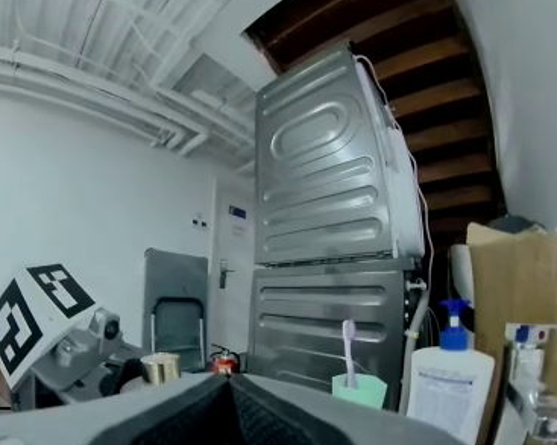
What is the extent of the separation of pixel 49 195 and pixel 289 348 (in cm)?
202.1

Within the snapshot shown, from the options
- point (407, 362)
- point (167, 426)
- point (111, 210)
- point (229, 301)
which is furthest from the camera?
point (229, 301)

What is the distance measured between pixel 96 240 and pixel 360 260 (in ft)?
6.279

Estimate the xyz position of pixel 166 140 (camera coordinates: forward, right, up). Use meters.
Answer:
(2.195, -1.145, 0.902)

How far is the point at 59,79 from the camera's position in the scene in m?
1.234

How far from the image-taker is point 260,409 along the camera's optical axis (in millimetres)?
69

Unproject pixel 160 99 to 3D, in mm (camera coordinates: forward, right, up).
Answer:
(1824, -1024, 1166)

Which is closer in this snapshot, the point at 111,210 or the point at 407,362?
the point at 407,362

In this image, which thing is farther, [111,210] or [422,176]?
[422,176]

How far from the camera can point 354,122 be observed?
734 millimetres

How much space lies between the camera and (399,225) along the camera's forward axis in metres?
0.619

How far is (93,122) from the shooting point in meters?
1.678

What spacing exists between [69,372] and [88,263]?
6.217ft

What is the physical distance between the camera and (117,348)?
0.152 meters

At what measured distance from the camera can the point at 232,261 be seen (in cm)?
277.3

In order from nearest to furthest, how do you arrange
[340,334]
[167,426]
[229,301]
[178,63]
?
[167,426] → [340,334] → [178,63] → [229,301]

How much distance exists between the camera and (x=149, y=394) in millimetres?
62

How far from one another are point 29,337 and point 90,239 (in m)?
1.938

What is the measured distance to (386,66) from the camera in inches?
57.01

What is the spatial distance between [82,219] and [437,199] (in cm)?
315.4

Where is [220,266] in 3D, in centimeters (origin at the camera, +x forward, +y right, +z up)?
(259.3, -67.2, -51.5)

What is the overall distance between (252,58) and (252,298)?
1674 millimetres

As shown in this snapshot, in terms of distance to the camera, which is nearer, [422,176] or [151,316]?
[151,316]
